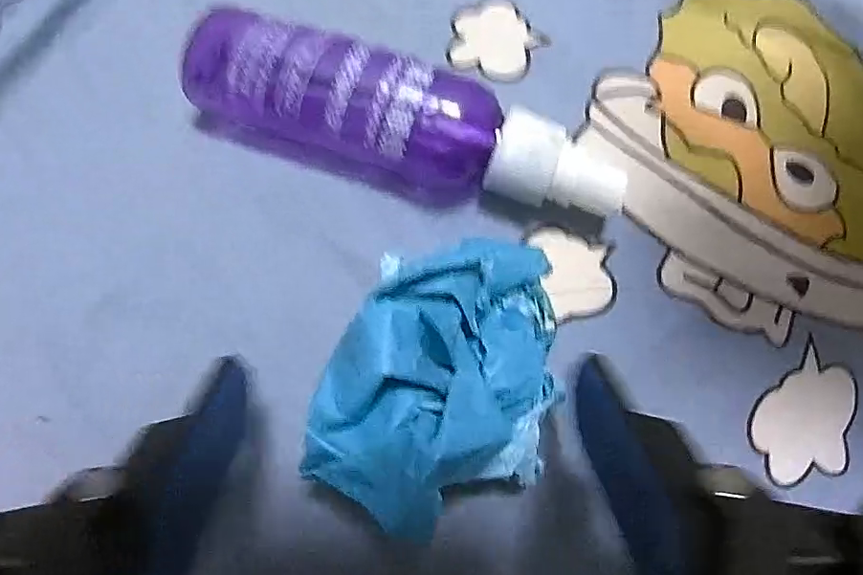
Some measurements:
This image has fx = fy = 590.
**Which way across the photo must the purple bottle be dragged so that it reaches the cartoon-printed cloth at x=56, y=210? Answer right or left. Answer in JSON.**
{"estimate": "left"}

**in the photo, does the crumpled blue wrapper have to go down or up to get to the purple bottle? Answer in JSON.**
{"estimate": "up"}

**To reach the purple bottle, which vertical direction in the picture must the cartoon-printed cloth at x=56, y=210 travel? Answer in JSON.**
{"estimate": "up"}

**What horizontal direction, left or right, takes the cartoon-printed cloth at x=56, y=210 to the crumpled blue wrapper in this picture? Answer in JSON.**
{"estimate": "right"}

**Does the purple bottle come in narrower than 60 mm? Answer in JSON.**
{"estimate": true}

